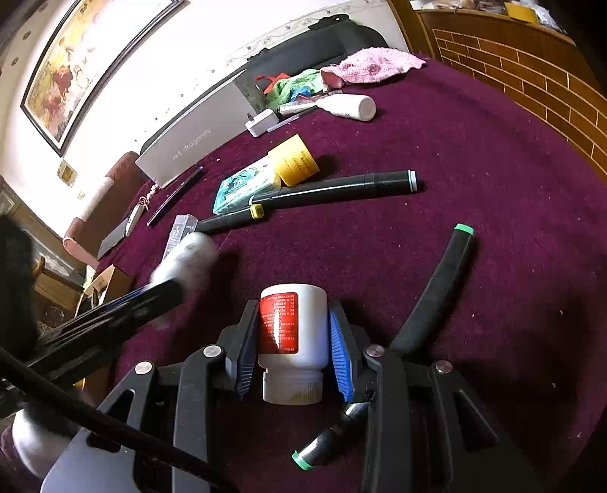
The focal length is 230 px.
Q: Find the depth of the point at (228, 272). In cm, please.
A: 18.8
Q: distance from camera to the point at (436, 189) in cm?
A: 13.1
Q: Guess how far the point at (268, 317) is from the lens. In cm, please.
A: 10.0
Q: If I'm looking through this camera, how far away is the point at (386, 286) in cm?
A: 11.7
Q: Guess how far the point at (389, 242) is from the lens. In cm, please.
A: 13.1
Q: How far from the camera would you say the point at (284, 241) is in cm?
A: 17.6
Q: From where this photo was taken, how far away is the point at (193, 83) in cm?
A: 120.8
Q: Please estimate how far the point at (436, 189) lies from the point at (268, 317). In cm, please.
A: 13.2
